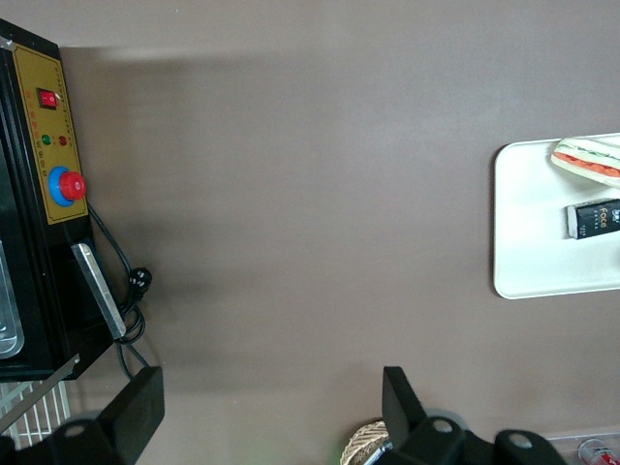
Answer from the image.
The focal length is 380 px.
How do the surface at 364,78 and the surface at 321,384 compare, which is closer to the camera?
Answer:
The surface at 364,78
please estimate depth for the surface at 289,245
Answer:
61.3 centimeters
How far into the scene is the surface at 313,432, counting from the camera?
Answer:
68.3 centimeters
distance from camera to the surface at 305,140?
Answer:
58.1 centimeters
